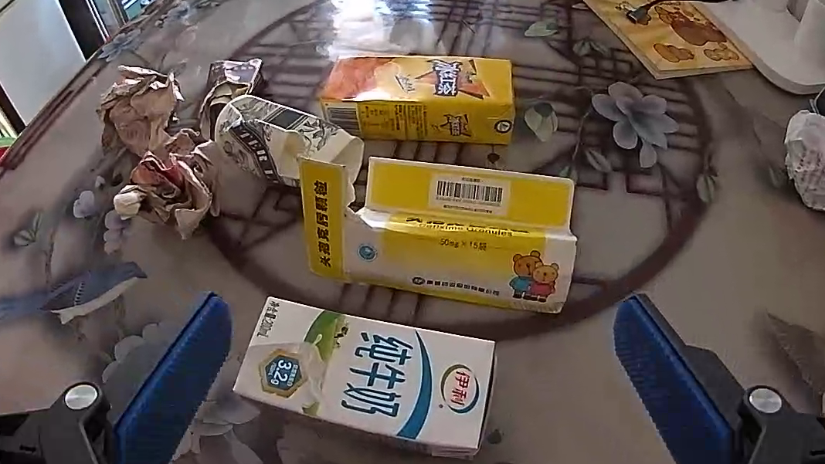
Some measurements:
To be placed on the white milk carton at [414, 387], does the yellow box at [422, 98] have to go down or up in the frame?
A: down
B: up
A: down
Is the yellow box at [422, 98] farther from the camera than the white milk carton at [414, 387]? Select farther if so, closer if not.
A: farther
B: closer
A: farther
